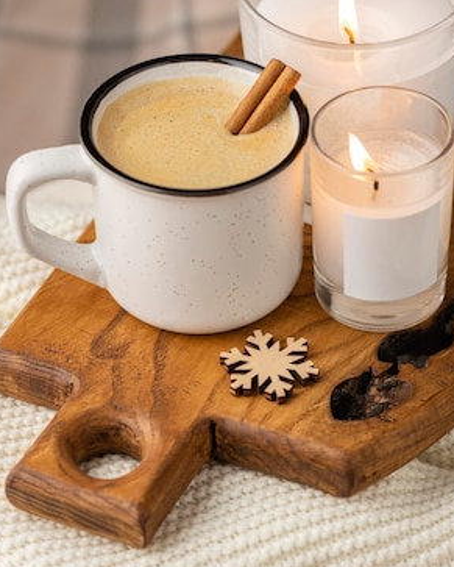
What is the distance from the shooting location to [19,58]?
58.8 inches

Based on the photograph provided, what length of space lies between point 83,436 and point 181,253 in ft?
0.36

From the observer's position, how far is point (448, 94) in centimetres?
82

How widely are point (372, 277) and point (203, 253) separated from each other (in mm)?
95

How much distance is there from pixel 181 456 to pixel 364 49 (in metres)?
0.25

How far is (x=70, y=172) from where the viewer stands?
732 mm

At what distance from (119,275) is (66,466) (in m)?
0.11

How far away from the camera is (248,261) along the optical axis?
0.74m

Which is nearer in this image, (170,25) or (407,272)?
(407,272)

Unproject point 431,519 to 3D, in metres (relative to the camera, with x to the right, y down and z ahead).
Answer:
(0.11, 0.12, 0.73)

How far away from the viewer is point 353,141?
0.74 metres

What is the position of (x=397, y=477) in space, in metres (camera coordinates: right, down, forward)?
(0.09, 0.11, 0.75)

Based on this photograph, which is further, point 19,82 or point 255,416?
point 19,82

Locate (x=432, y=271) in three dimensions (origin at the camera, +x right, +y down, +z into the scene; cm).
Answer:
(11, -1, 76)

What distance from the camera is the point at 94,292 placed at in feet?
2.63

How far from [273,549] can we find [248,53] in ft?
1.03

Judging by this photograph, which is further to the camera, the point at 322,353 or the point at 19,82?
the point at 19,82

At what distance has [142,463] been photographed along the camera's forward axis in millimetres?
698

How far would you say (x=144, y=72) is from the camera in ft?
2.54

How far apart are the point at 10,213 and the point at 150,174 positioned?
8cm

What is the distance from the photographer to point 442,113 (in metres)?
0.75
